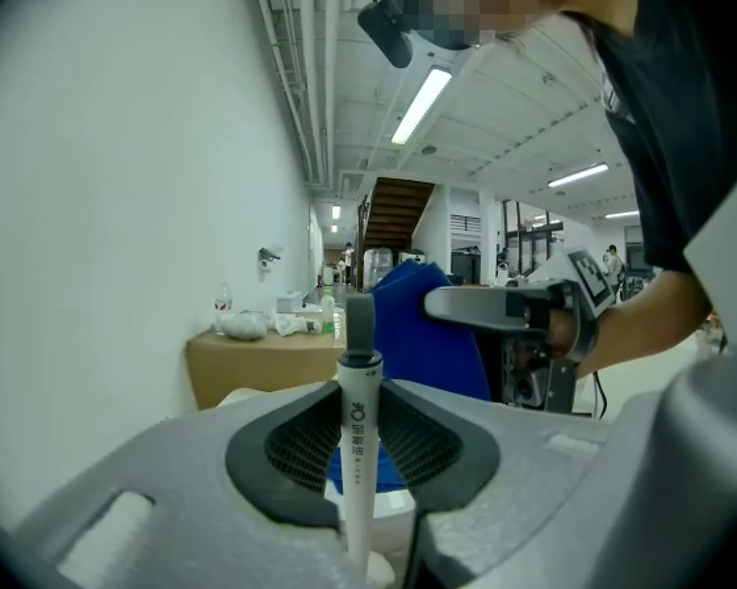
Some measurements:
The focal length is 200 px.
> distance from camera to the toilet brush at (x=356, y=457) in feet?
0.3 ft
> Is pixel (x=434, y=123) less than 13 ft from the camera? Write 1 for yes and 0 for no.
1
> Who's farther from the camera here, pixel (x=289, y=206) or pixel (x=472, y=236)?
pixel (x=472, y=236)
> how far away is pixel (x=494, y=396) from the camera in this shot
In feet, please.
0.6 ft
> For this photo, is pixel (x=397, y=154) or pixel (x=398, y=186) closer to the camera?
pixel (x=397, y=154)
> So how far away from us is pixel (x=331, y=248) in this picture in feet?
16.1 ft
